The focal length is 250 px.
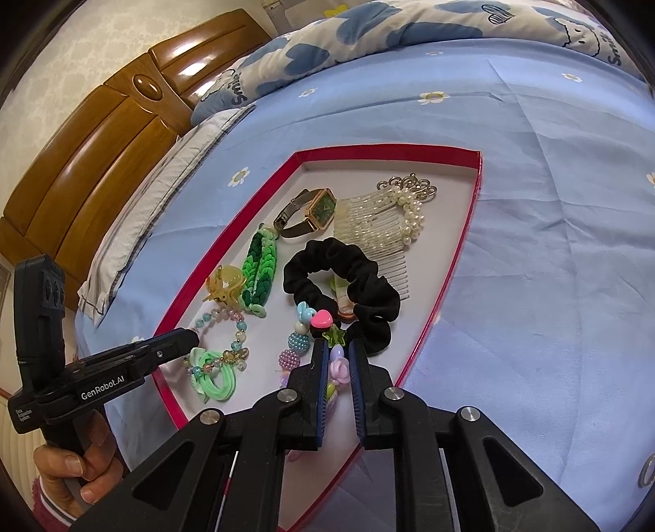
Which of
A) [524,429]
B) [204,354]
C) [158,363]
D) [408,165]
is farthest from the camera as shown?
[408,165]

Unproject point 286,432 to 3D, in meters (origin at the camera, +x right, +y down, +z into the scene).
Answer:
(-0.014, 0.045, 0.065)

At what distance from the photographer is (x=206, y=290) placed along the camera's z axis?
23.5cm

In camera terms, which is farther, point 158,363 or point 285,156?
point 285,156

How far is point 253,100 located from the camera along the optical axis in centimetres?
66.4

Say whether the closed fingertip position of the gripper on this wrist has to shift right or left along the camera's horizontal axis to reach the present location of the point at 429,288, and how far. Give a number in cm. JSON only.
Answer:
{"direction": "right", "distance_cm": 5.8}

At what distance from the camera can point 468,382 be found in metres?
0.110

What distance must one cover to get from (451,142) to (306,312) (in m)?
0.214

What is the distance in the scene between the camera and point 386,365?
134 mm

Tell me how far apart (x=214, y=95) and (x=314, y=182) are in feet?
2.624

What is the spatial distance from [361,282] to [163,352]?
0.149 meters

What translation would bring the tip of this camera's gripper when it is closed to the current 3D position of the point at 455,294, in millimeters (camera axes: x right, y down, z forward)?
(72, -29, 9)

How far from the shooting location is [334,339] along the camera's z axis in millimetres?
134

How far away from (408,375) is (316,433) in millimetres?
76

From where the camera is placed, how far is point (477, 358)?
11.4 cm

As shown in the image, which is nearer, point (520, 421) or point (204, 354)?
point (520, 421)

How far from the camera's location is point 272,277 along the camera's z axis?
206mm

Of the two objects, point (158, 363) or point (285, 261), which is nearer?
point (158, 363)

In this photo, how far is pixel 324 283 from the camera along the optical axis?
0.558 ft

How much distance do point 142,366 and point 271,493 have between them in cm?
13.6

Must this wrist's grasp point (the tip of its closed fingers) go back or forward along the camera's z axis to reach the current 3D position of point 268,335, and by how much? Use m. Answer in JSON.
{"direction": "forward", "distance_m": 0.050}

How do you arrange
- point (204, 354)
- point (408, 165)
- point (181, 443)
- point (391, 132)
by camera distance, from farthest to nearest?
point (391, 132) > point (408, 165) > point (204, 354) > point (181, 443)

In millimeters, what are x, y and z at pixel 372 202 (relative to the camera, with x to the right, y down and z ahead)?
(32, -64, 195)

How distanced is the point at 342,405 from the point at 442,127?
280 mm

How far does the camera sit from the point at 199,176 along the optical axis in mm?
485

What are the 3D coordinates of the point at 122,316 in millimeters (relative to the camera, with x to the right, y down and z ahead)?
(-371, 61, 326)

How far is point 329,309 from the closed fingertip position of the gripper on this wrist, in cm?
2.7
